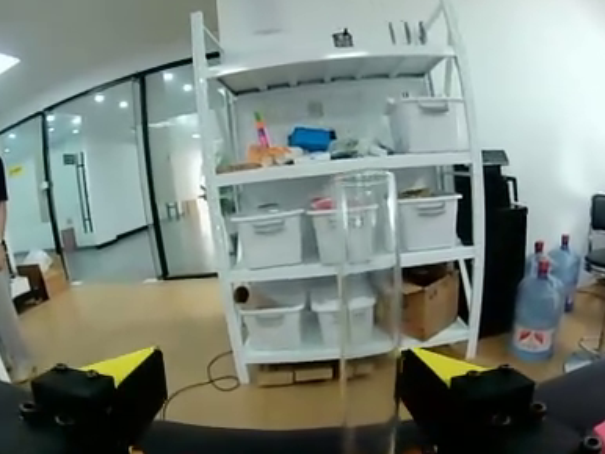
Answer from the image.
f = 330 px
The Euclidean distance from the surface at column 35, row 111 to the surface at column 129, row 221 measures 7.1ft.
The range from the camera to the surface at column 77, row 310 is 8.3ft.
Looking at the surface at column 35, row 111 and the surface at column 373, row 110, what sits nearer the lens is the surface at column 373, row 110.
Of the surface at column 129, row 221 and the surface at column 235, row 404, the shallower in depth is the surface at column 235, row 404.
The direct distance between the surface at column 77, row 310 and the surface at column 235, row 404 works out to 7.1ft.
Of the surface at column 206, row 317 and the surface at column 300, row 165, the one nearer the lens is the surface at column 300, row 165.
The distance of the surface at column 373, row 110 from the surface at column 206, row 317 is about 6.1ft.
